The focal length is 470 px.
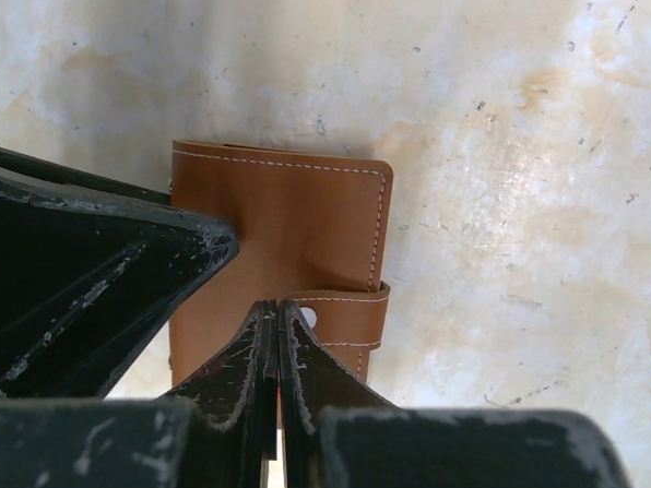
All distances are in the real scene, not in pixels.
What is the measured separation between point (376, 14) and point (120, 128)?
0.099m

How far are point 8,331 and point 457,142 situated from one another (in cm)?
14.5

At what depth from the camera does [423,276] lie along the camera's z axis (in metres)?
0.181

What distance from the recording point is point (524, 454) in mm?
33

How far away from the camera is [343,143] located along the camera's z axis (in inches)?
6.62

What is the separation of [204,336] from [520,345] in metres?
0.121

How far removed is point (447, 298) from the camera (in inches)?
7.19

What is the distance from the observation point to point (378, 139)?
167 mm

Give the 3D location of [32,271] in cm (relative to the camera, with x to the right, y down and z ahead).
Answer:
(-6.6, 0.6, 10.1)

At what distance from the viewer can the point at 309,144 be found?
0.554ft

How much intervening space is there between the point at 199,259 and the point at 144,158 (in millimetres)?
61

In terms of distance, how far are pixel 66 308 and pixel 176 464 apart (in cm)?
9.3

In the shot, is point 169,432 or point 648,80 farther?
point 648,80

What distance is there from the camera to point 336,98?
6.46 inches

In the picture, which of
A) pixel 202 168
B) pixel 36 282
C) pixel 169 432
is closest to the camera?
pixel 169 432

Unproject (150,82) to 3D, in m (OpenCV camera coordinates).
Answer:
(-0.063, -0.058, 0.166)

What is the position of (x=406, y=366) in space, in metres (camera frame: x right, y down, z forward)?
(0.032, 0.049, 0.192)

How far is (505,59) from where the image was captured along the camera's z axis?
0.518ft

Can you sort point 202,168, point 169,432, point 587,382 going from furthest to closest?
point 587,382
point 202,168
point 169,432

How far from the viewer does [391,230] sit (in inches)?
6.94

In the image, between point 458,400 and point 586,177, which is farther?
point 458,400

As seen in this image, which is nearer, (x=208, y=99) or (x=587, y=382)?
(x=208, y=99)

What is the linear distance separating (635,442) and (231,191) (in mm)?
186
